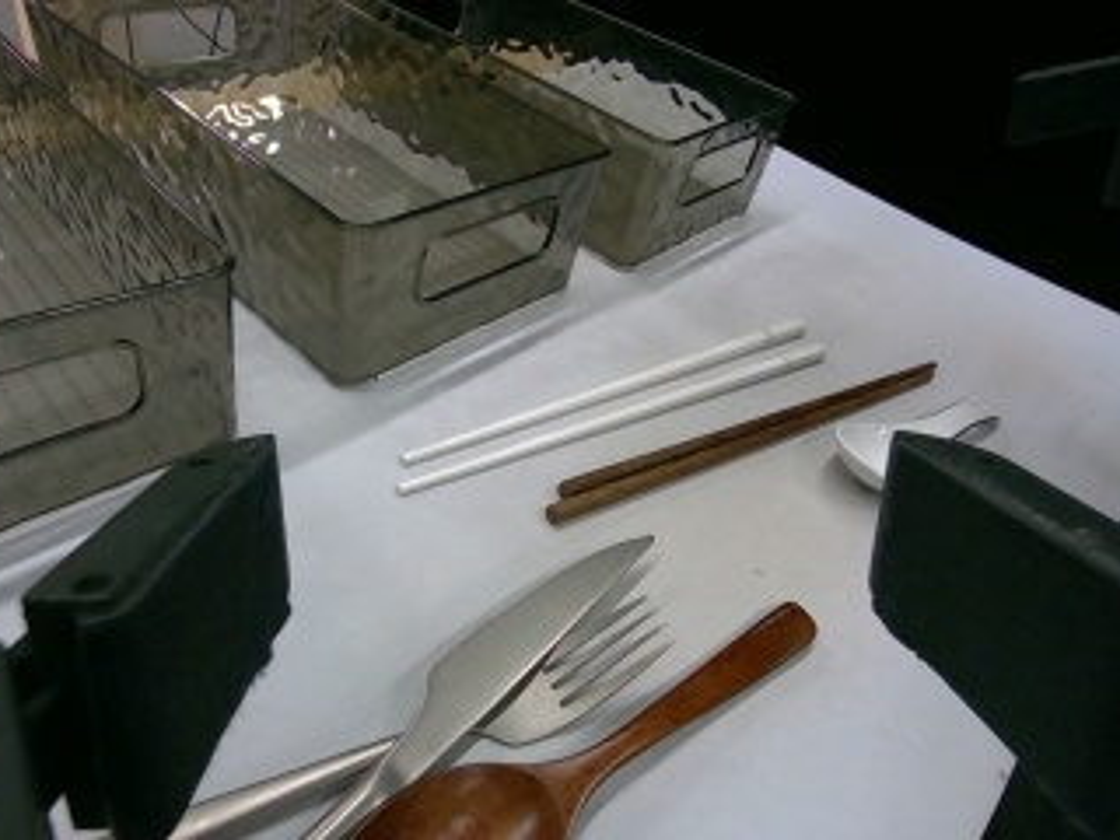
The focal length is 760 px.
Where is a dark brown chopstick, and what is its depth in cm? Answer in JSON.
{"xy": [617, 481], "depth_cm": 30.3}
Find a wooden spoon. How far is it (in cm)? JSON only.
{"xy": [481, 799], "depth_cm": 19.3}
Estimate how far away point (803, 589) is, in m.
0.28
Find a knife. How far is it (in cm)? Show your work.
Position in the image: (491, 659)
Edges: (447, 656), (497, 705)
Size in the image = √((497 − 447)² + (705 − 656)²) = 70 px
Real size ≈ 2.0 cm
Distance = focal length × real size / size in the image = 760 × 2.0 / 70 = 21.7 cm
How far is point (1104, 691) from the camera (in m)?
0.07
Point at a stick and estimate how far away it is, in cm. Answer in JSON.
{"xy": [775, 365], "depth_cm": 38.4}
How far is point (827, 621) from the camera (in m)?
0.28
